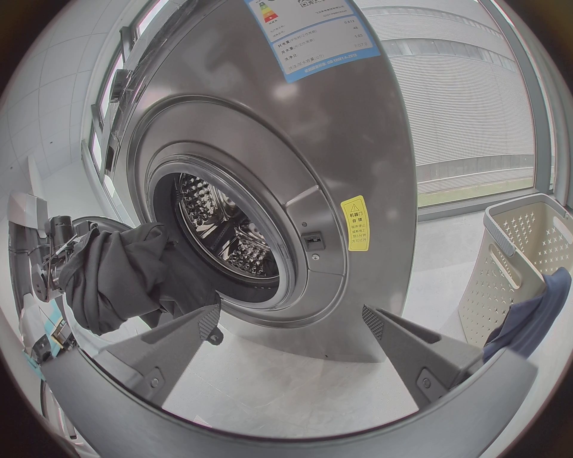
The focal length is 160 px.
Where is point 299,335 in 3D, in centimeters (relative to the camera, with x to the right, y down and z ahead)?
(2.9, 23.8, 30.4)

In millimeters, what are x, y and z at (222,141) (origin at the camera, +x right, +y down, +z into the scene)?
(-62, -84, 130)

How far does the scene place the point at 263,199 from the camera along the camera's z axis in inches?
6.04

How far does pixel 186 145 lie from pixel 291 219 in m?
0.148

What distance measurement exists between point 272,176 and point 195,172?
9.5 cm

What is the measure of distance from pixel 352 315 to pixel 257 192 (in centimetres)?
21.4

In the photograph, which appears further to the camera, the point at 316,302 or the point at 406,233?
the point at 316,302

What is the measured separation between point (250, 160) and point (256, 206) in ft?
0.151

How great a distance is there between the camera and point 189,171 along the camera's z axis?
159 mm

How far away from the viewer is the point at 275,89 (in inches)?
3.44

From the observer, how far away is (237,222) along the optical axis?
0.604 m

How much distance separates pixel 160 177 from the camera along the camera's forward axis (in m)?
0.184

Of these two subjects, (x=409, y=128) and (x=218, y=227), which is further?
(x=218, y=227)

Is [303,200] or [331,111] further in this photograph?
[303,200]

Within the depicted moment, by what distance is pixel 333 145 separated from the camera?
99mm

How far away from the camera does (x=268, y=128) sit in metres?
0.108

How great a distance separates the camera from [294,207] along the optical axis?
0.145 m

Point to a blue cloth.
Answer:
(531, 321)
